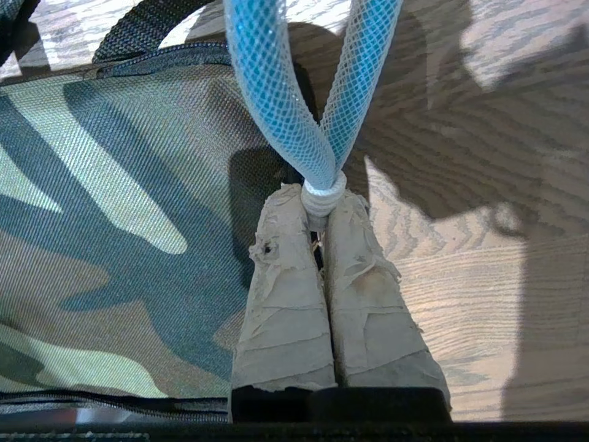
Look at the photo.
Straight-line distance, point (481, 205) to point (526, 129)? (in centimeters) 7.0
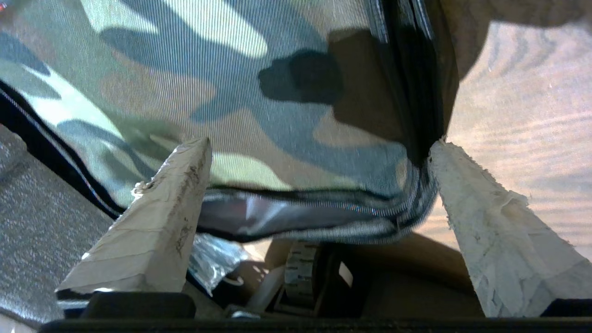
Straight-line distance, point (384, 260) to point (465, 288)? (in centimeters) 12.8
